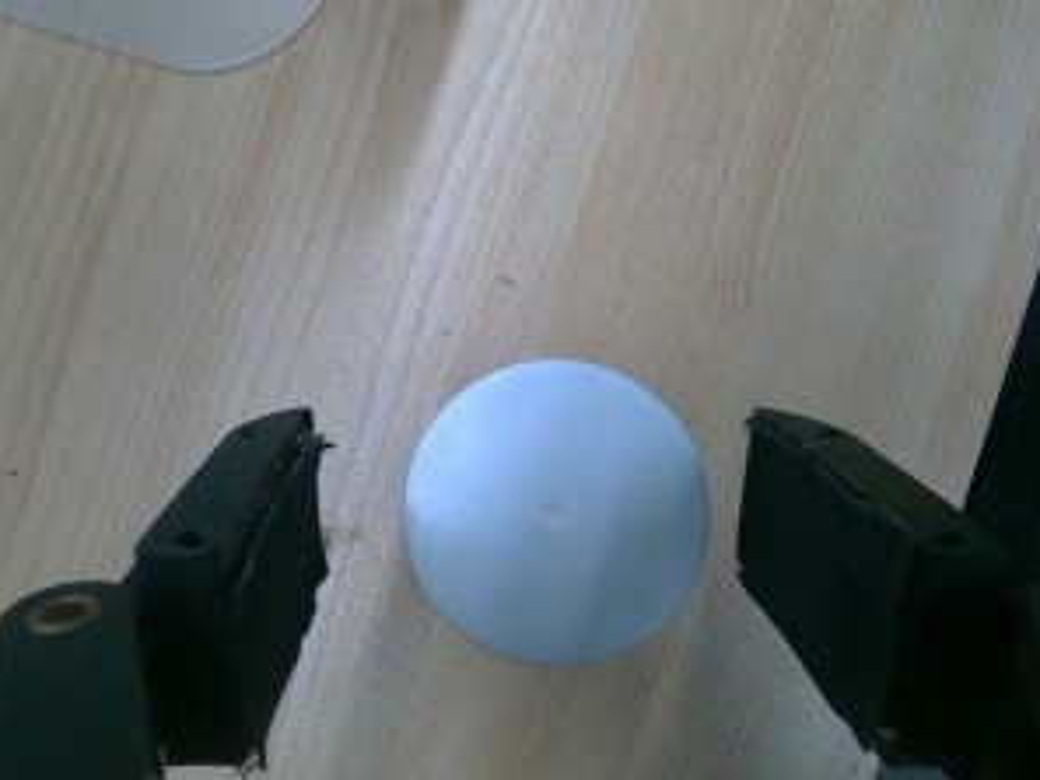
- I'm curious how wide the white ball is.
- 1.5 inches
